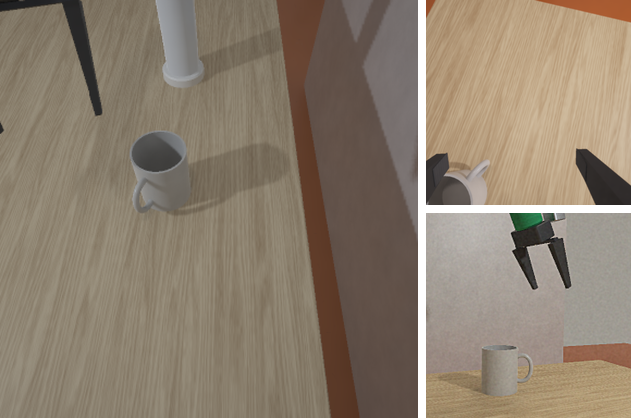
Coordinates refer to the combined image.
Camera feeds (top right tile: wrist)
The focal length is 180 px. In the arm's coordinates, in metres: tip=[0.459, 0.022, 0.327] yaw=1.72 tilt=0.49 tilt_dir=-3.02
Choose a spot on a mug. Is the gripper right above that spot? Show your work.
Mug: pixel (458, 191)
Going straight down, the gripper lands at: (519, 157)
Offset right in the image: about -0.114 m
Offset up in the image: about -0.055 m
Image right, in the arm's axes = (cos(yaw), sin(yaw)) = (cos(1.72), sin(1.72)) = (-0.149, 0.989)
Image up, in the arm's axes = (-sin(yaw), cos(yaw)) = (-0.989, -0.149)
Move = offset right * image right + offset up * image up = -0.114 * (-0.149, 0.989) + (-0.055) * (-0.989, -0.149) = (0.071, -0.105) m
New position = tip + move = (0.459, 0.022) + (0.071, -0.105) = (0.530, -0.083) m
Distance to move = sqrt(0.071^2 + (-0.105)^2) = 0.127 m
Lined up (within 0.02 m)? 0.127 >= 0.02, so no
